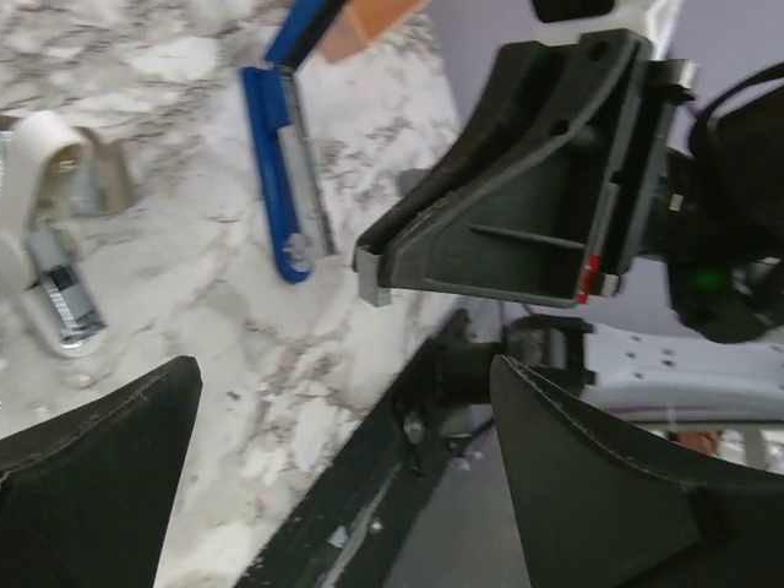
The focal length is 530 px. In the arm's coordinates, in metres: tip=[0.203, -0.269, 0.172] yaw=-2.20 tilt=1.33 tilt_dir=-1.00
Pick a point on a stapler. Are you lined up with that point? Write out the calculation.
Stapler: pixel (33, 241)
Spot straight below the gripper: (54, 396)
Error right in the picture ≈ -0.028 m
Error up in the picture ≈ 0.060 m
Picture right, in the arm's axes = (cos(yaw), sin(yaw)) = (cos(-2.20), sin(-2.20)) = (-0.589, -0.808)
Picture up, in the arm's axes = (-sin(yaw), cos(yaw)) = (0.808, -0.589)
Move = error right × picture right + error up × picture up = -0.028 × (-0.589, -0.808) + 0.060 × (0.808, -0.589) = (0.065, -0.013) m
New position = tip + move = (0.203, -0.269) + (0.065, -0.013) = (0.268, -0.282) m
Length of the move = √(0.065² + (-0.013)²) = 0.066 m
Lined up (within 0.02 m)? 0.066 ≥ 0.02, so no
